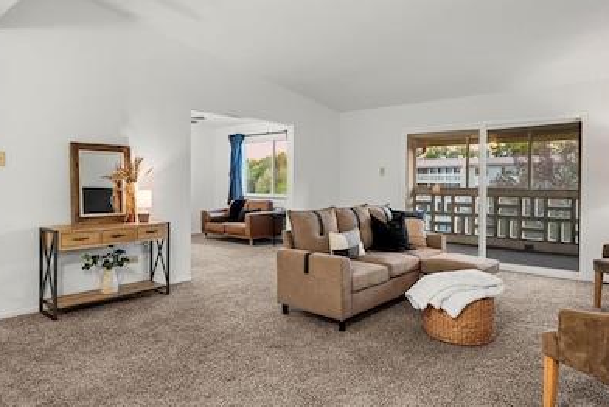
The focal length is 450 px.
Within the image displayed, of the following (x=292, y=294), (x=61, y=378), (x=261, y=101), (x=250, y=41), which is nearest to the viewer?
(x=61, y=378)

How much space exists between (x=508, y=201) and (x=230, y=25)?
404 centimetres

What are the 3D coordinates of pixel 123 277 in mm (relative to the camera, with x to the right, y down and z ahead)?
(-1877, 760, 4668)

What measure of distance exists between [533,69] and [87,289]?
5211 millimetres

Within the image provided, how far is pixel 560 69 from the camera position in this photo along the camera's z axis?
4882mm

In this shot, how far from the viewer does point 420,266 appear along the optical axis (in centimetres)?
433

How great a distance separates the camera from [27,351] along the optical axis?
309 centimetres

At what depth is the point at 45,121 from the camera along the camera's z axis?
3.98 m

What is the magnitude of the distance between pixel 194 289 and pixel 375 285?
2061mm

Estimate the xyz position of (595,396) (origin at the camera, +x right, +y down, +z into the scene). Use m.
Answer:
(1.58, 1.05, 2.47)

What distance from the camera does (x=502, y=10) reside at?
377 centimetres

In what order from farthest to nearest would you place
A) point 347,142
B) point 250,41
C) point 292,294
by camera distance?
point 347,142
point 250,41
point 292,294

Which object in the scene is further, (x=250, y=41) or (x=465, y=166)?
(x=465, y=166)

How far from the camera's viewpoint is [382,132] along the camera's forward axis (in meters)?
6.92

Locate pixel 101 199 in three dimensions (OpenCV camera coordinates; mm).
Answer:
(-1959, -42, 4329)

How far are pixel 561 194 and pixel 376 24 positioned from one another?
10.3 ft

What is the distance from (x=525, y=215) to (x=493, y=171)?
68cm

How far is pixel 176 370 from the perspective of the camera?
110 inches

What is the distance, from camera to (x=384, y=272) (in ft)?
12.6

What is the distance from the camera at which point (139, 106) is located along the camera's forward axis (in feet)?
15.3

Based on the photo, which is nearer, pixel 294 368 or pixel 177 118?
pixel 294 368

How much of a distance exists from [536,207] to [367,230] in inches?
97.2

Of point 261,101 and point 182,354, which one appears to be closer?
point 182,354
